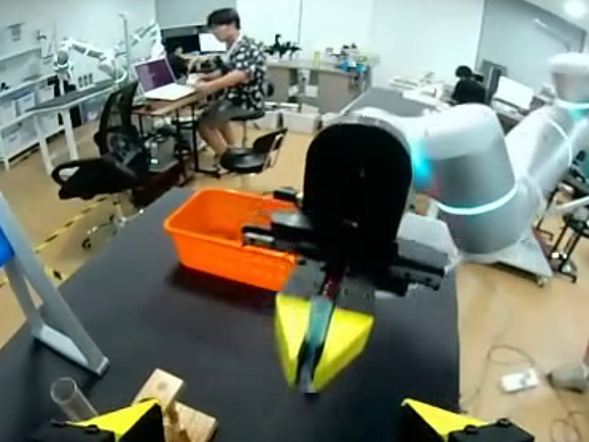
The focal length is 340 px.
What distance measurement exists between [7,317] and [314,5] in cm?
524.2

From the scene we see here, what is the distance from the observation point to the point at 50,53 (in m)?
3.381

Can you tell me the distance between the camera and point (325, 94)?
3678 mm

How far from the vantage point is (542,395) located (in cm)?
115.4

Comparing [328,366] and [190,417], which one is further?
[190,417]

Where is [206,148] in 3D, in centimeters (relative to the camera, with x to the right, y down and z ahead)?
(-81.9, -70.5, 308.7)

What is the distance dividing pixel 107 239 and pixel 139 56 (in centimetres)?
216.7

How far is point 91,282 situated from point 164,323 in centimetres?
19.0

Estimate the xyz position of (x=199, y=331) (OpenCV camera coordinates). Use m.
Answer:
(-0.139, 0.159, 0.462)

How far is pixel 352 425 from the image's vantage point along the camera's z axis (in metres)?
0.355

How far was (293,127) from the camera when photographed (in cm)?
369.4

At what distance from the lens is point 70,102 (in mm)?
2293

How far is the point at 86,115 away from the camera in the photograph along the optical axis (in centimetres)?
435.1

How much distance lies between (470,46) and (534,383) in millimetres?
4627

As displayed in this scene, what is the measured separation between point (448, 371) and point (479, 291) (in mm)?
1580

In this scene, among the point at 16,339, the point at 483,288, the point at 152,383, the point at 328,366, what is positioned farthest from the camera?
the point at 483,288

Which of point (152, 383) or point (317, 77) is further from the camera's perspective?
point (317, 77)

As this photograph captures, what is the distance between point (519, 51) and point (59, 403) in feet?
18.922

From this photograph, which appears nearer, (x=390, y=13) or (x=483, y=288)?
(x=483, y=288)

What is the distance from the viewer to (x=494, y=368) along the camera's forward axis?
1.299 meters

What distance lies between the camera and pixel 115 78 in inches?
93.06

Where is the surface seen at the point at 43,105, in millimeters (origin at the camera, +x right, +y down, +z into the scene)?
(-2261, -1203, 2380)

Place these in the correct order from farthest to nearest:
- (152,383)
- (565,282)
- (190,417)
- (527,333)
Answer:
1. (565,282)
2. (527,333)
3. (190,417)
4. (152,383)
